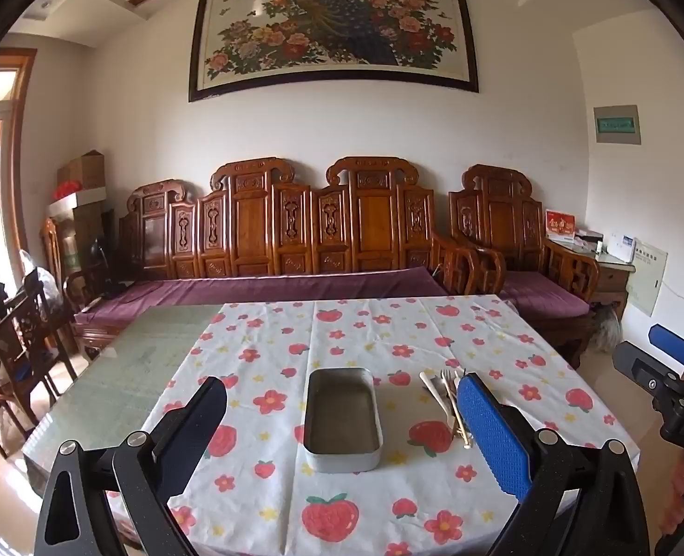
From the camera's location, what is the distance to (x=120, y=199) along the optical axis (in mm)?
1568

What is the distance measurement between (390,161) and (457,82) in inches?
28.39

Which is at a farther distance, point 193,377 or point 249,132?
point 249,132

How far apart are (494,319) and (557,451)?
2.864 feet

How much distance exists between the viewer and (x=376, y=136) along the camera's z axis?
1.511 meters

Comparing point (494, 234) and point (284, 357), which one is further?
point (494, 234)

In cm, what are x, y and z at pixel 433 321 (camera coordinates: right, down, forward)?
(27.5, 12.7, 82.2)

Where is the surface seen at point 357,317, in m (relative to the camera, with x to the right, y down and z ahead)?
(0.047, 0.120, 0.861)

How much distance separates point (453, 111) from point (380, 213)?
819 millimetres

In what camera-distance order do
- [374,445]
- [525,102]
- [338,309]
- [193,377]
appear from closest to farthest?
[374,445] → [193,377] → [338,309] → [525,102]

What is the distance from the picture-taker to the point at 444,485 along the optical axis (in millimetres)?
329

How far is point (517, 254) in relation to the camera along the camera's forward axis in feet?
5.158

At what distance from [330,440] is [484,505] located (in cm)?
28.1

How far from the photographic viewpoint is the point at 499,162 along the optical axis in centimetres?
152.8

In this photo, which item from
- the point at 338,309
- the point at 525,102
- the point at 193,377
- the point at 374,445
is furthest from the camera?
the point at 525,102

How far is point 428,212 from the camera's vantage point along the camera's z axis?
1568 millimetres

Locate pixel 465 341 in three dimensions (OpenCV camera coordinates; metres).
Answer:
(0.333, 0.167, 0.707)

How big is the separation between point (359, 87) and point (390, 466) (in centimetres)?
175.6

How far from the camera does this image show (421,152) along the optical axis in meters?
1.534

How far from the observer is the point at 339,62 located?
1.336 m

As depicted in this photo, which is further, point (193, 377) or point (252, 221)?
point (252, 221)

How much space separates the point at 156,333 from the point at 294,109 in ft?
4.529

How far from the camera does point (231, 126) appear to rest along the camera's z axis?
1469 millimetres
